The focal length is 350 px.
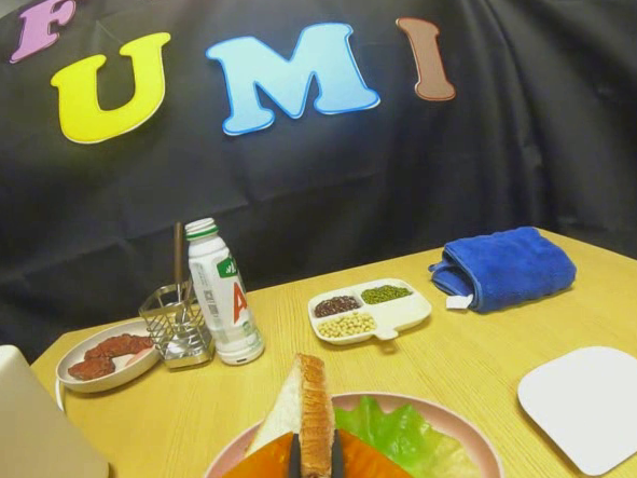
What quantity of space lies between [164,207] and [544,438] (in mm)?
798

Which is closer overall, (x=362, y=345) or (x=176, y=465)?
(x=176, y=465)

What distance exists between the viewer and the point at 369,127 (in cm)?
78.7

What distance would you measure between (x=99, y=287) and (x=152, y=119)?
1.524 feet

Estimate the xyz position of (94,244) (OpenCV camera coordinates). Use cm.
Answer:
(-51.9, -0.7, 70.7)

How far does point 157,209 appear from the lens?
2.395ft

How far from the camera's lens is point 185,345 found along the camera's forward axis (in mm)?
436

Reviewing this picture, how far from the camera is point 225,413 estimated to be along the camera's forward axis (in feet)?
1.06

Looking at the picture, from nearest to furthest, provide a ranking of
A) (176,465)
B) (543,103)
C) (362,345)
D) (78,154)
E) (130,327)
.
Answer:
(176,465), (362,345), (130,327), (78,154), (543,103)

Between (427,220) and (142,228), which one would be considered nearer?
(142,228)

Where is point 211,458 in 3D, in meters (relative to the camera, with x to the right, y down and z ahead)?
(-0.101, 0.226, 0.254)

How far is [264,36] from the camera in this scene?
721mm

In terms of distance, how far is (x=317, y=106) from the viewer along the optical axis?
75.8cm

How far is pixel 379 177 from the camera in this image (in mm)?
808

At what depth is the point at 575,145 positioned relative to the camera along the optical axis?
71.3cm

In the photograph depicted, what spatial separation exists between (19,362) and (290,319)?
409 mm

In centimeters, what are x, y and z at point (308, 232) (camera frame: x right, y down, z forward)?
(-2.2, -1.7, 79.4)

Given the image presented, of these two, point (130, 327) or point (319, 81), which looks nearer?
point (130, 327)

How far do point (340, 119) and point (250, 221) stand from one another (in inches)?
13.26

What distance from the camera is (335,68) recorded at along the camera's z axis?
2.474 ft

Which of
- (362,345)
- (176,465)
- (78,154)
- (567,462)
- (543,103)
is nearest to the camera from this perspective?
(567,462)

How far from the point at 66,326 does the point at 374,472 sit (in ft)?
2.98

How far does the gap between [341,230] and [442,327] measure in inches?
16.54
